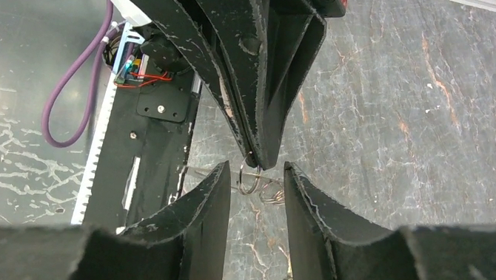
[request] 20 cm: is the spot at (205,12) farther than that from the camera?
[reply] No.
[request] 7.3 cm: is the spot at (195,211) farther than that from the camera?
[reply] Yes.
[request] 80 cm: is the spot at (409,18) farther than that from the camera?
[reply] No.
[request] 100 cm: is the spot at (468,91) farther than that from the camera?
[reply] No.
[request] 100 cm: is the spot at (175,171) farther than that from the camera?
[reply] No.
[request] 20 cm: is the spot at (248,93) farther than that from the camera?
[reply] No.
